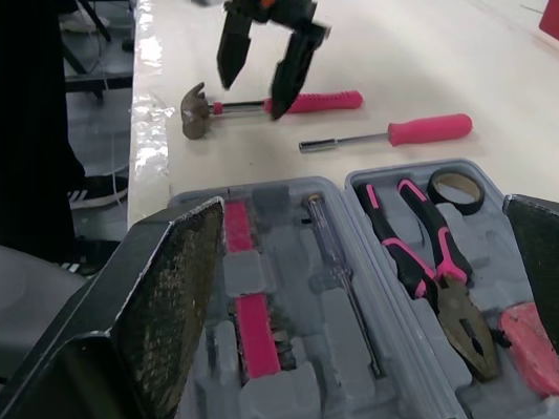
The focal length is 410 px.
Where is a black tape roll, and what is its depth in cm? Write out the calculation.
Pixel: (456, 180)
Edge pixels: (429, 180), (482, 201)
Apparent size = sqrt((482 - 429)**2 + (201 - 180)**2) = 57 px
True size ~ 4.2 cm
Distance from the camera = focal length * true size / apparent size = 410 * 4.2 / 57 = 30.2 cm
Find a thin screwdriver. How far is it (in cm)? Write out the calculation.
Pixel: (445, 127)
Edge pixels: (299, 146), (470, 124)
Apparent size = sqrt((470 - 299)**2 + (146 - 124)**2) = 172 px
True size ~ 16.2 cm
Distance from the camera = focal length * true size / apparent size = 410 * 16.2 / 172 = 38.6 cm
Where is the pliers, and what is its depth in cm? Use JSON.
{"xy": [441, 285], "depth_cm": 25.3}
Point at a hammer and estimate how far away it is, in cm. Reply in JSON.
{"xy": [195, 110], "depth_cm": 37.3}
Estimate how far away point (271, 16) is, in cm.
30.0
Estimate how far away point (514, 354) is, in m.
0.225
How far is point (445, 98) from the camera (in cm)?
45.6
